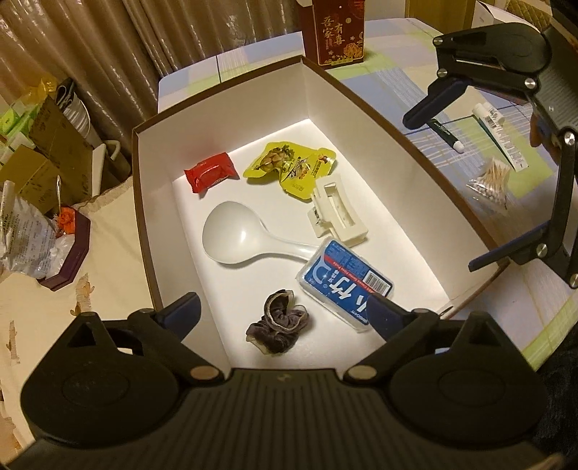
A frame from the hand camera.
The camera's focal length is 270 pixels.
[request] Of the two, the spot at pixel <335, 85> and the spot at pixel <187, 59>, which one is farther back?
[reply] Out of the spot at pixel <335, 85> and the spot at pixel <187, 59>, the one further from the camera is the spot at pixel <187, 59>.
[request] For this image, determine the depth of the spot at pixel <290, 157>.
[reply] The distance from the camera to the spot at pixel <290, 157> is 36 cm.
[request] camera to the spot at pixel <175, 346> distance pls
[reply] The camera sees the spot at pixel <175, 346> at a depth of 7 cm.
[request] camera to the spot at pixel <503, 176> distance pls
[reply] The photo places the spot at pixel <503, 176> at a depth of 29 cm.
